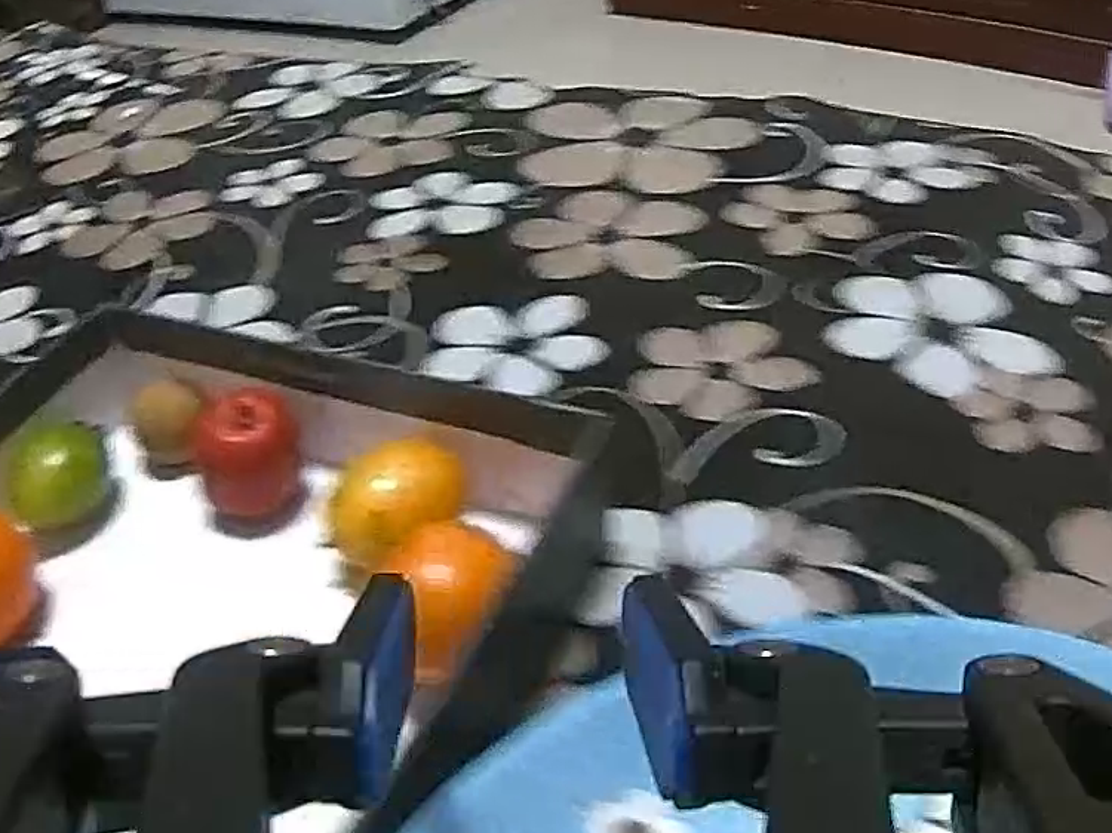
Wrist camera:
Q: Which side of the green fruit at (55,460) needs a block so the red fruit at (245,440) can't slide sideways into it, left or right, from the camera's view? Format: JSON
A: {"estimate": "right"}
Q: To drag a cursor across this photo from the green fruit at (55,460) to the red fruit at (245,440), which way would you move the mouse, left or right? Format: JSON
A: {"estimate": "right"}
